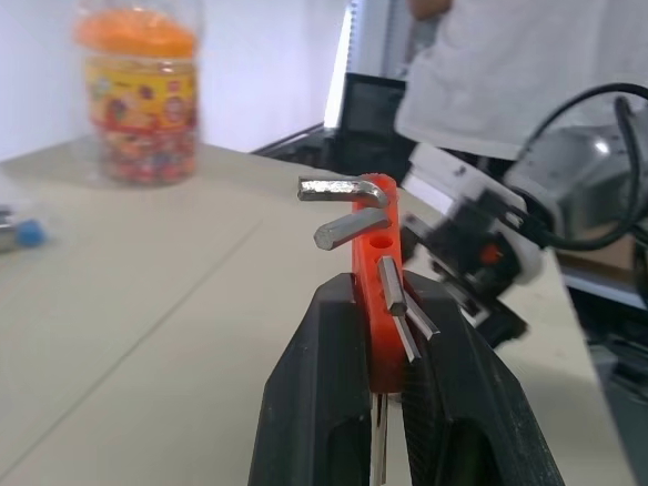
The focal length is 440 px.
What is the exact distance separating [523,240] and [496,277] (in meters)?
0.03

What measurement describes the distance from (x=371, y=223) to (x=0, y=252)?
0.49 metres

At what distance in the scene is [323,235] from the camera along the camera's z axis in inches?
3.33

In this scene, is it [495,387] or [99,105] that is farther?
[99,105]

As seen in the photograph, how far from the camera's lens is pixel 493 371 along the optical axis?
0.06 metres

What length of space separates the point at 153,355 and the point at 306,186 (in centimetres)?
30.3

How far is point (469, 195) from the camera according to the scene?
0.24m

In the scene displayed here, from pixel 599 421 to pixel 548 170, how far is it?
0.659 feet

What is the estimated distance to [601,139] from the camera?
0.831 feet

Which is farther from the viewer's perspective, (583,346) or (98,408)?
(583,346)

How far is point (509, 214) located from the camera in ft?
0.79

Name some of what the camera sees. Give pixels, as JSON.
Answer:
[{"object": "person", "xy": [534, 50]}]

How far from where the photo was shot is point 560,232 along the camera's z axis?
0.25 meters

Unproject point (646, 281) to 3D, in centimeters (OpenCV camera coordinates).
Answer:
(23.5, 2.8, 30.8)

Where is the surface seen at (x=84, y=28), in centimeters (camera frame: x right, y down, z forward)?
(-27.8, -25.1, 51.3)

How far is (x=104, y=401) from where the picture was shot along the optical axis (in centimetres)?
30.2

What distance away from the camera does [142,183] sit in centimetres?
61.0

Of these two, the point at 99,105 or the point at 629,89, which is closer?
the point at 629,89
